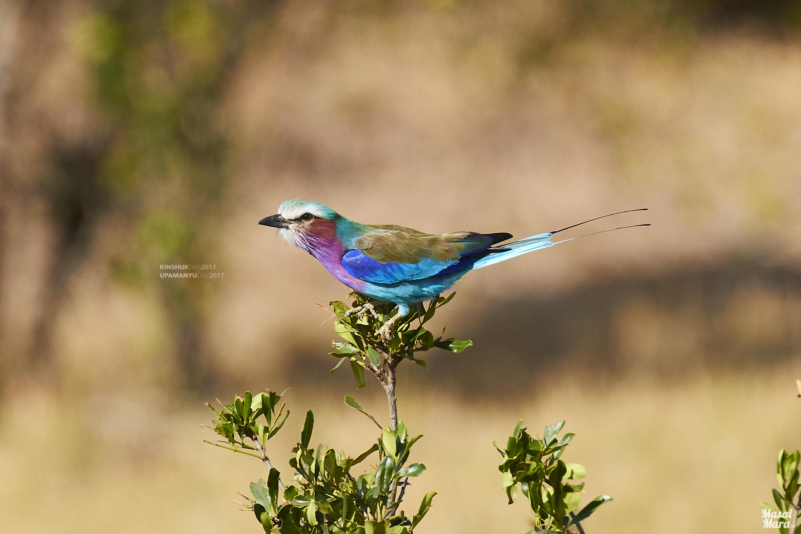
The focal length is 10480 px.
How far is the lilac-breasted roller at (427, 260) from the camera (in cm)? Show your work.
Edges: (260, 219), (533, 251)
Real size ≈ 21.4 cm
Size in the image = √((533 - 260)² + (251 - 219)²) = 275 px
Depth = focal length · real size / size in the image = 10480 · 21.4 / 275 = 815.5 cm
